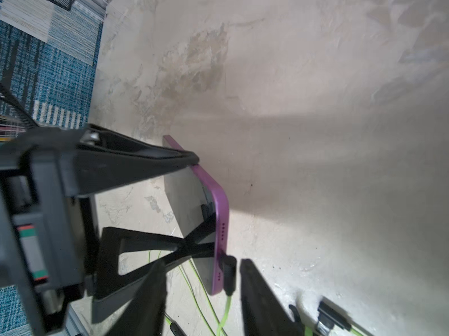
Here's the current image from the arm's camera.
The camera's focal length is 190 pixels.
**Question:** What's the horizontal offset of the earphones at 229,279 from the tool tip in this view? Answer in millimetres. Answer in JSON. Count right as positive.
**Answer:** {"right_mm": 14}

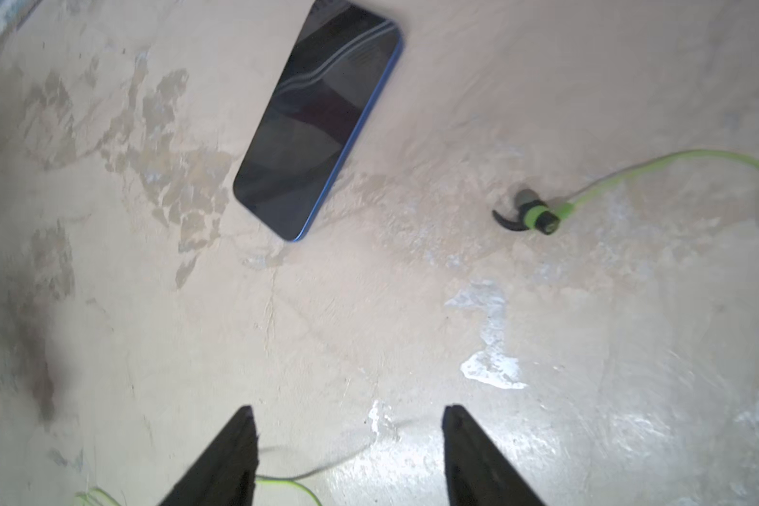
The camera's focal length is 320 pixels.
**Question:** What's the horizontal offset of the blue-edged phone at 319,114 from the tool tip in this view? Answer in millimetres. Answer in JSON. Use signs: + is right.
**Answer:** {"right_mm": -23}

